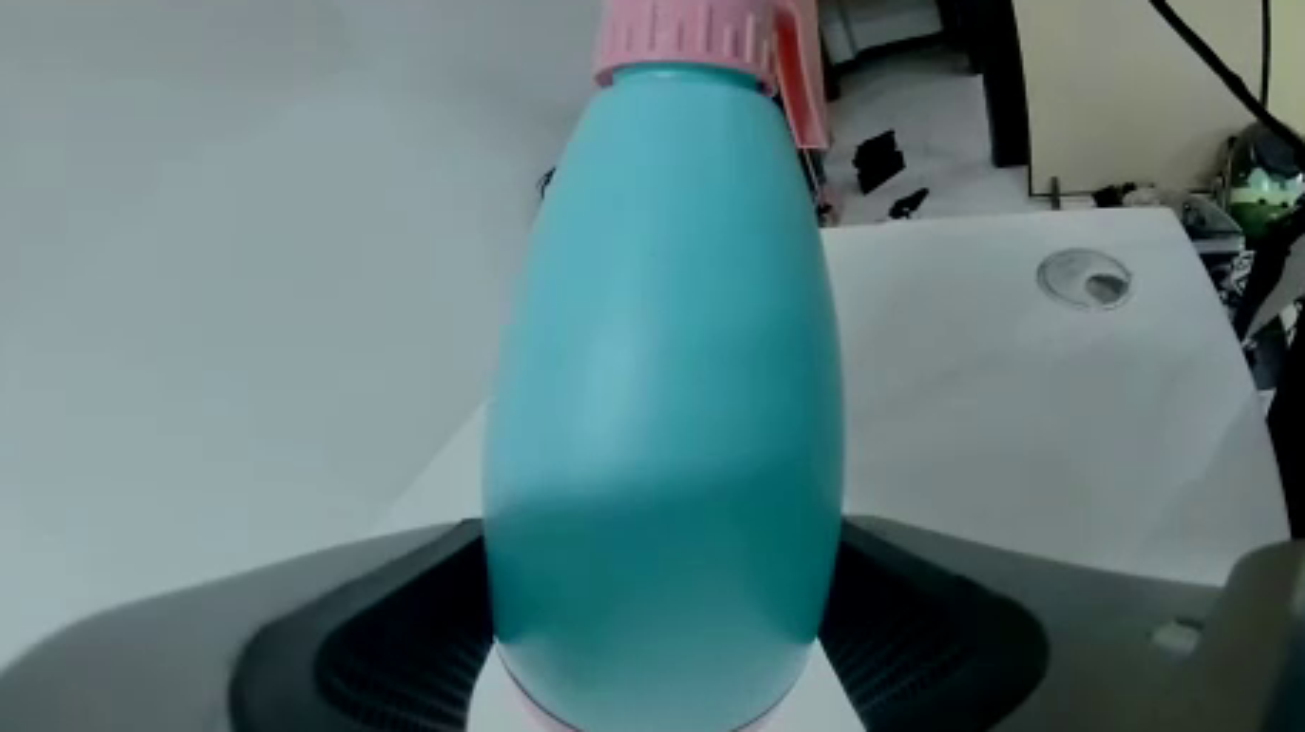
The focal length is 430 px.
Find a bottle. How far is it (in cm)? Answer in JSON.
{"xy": [662, 479], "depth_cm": 5.5}
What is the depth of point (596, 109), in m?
0.064
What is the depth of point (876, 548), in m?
0.065
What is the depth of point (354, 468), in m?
0.862
